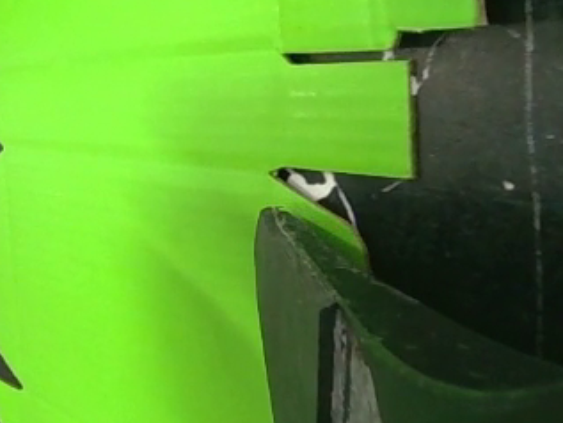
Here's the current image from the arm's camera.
Between the spot at pixel (116, 237) and the spot at pixel (340, 139), the one closer to the camera is the spot at pixel (340, 139).
The spot at pixel (112, 210) is at a depth of 19.7cm.
The camera sees the spot at pixel (325, 71) at a depth of 14.1cm.
